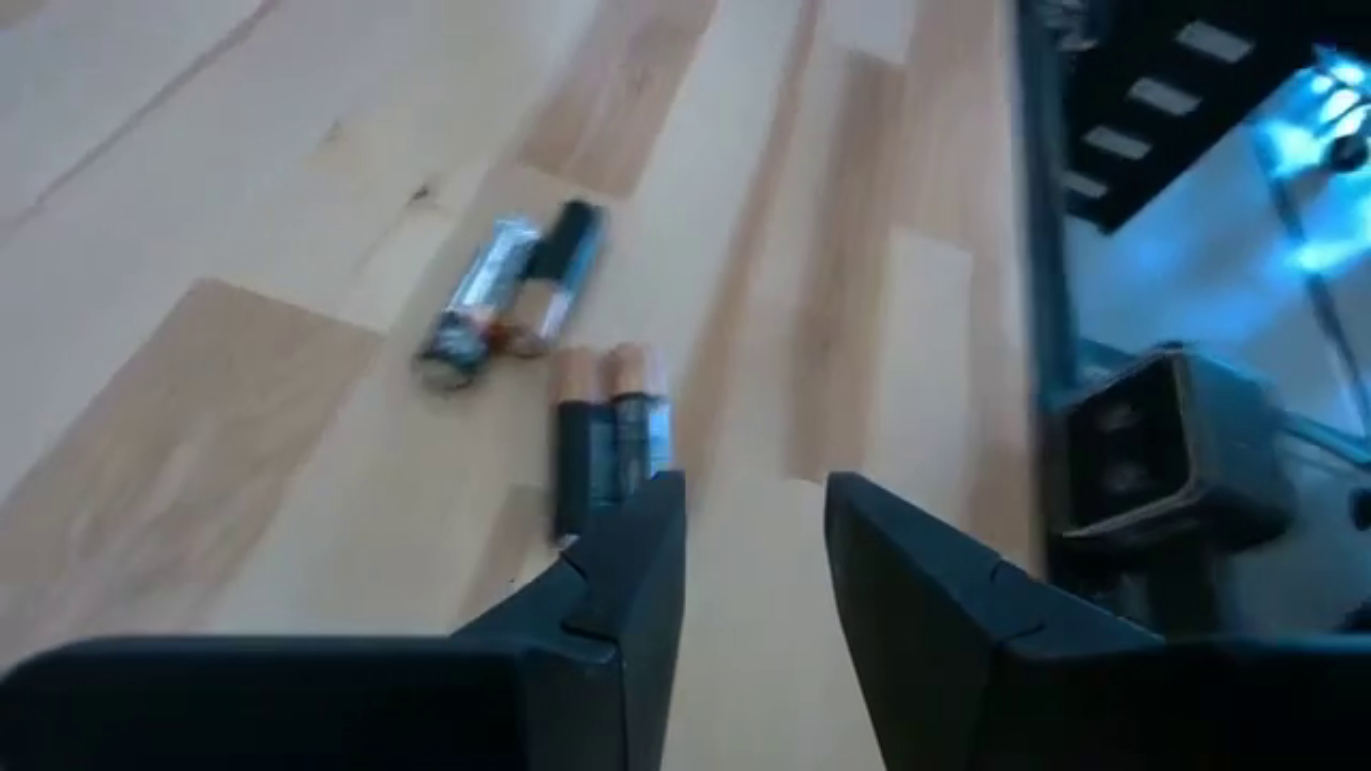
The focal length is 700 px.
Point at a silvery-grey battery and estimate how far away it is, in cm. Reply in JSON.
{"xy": [455, 352], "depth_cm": 16.3}
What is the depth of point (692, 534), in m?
0.168
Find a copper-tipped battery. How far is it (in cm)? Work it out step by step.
Location: (568, 249)
Opposite edges: (527, 267), (579, 291)
Size in the image = sqrt((579 - 527)**2 + (291 - 267)**2) = 57 px
Physical size ~ 1.5 cm
Depth = focal length * physical size / size in the image = 700 * 1.5 / 57 = 18.4 cm
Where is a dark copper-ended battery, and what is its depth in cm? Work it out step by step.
Location: (583, 416)
Opposite edges: (553, 447), (613, 447)
Size in the image = 613 - 553 = 60 px
Physical size ~ 1.4 cm
Depth = focal length * physical size / size in the image = 700 * 1.4 / 60 = 16.3 cm
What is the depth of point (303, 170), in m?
0.191
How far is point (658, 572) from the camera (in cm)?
8.1
